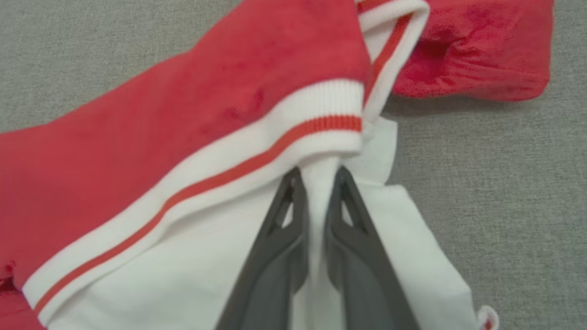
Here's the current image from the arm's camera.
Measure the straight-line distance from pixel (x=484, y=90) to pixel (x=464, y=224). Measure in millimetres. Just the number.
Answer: 60
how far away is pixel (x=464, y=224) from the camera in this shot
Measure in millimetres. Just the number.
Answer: 170
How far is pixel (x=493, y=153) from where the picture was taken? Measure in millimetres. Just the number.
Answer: 177
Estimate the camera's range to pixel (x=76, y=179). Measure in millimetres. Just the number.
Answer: 188
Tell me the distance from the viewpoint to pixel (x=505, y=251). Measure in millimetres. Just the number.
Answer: 164
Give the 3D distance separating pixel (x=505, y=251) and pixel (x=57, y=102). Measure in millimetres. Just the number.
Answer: 253
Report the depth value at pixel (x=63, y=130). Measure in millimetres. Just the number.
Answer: 201
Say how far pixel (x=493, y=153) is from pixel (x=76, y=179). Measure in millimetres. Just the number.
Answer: 198
